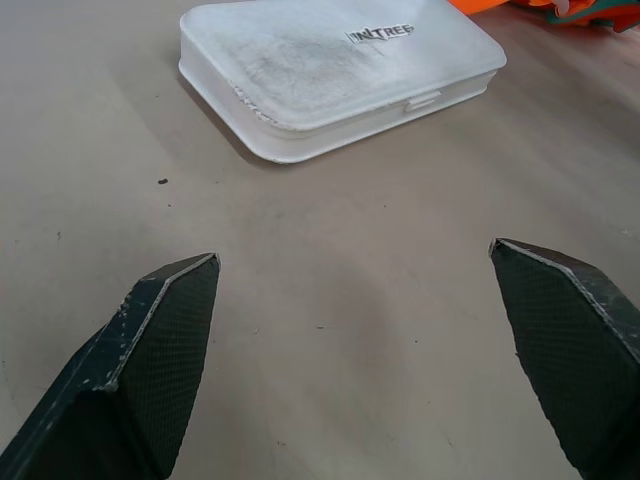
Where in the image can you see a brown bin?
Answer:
Not in this picture
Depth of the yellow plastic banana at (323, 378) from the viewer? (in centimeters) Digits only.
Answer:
No yellow plastic banana visible
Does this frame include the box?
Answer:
Yes
